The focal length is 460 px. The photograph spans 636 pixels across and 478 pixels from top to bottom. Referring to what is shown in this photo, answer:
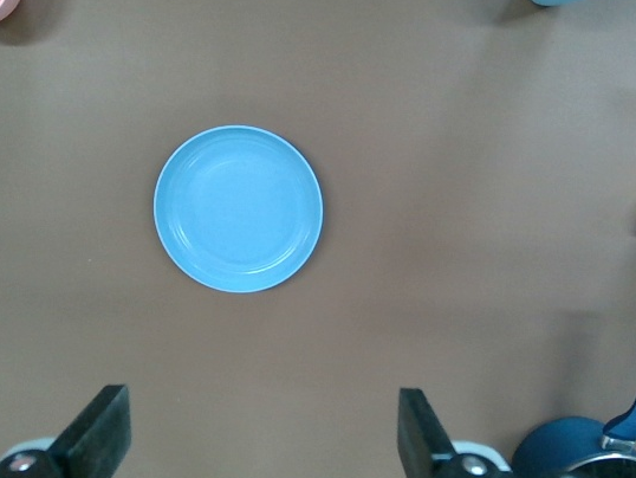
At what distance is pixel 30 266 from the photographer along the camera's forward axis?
0.569 metres

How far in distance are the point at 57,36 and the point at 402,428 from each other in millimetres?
577

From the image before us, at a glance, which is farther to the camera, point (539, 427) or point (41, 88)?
point (539, 427)

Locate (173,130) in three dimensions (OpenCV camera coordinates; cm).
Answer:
(-17.3, -12.9, 53.8)

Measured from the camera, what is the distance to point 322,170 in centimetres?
55.1

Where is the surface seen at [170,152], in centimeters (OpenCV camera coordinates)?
(-17.8, -10.5, 54.3)

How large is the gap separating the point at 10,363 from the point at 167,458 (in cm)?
24.9

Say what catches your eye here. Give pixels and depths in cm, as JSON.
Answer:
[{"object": "blue plate", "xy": [237, 210], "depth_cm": 55.3}]

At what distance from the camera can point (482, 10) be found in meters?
0.517

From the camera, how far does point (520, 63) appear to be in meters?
0.529

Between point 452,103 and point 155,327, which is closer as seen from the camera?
point 452,103

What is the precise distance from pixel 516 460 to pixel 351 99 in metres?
0.521

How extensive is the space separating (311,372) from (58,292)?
34.5cm

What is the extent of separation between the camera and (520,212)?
1.854 feet

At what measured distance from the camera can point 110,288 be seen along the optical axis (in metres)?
0.576

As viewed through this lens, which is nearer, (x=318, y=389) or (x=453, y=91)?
(x=453, y=91)

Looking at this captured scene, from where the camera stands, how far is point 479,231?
569 mm

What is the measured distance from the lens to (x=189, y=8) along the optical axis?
51.0 centimetres
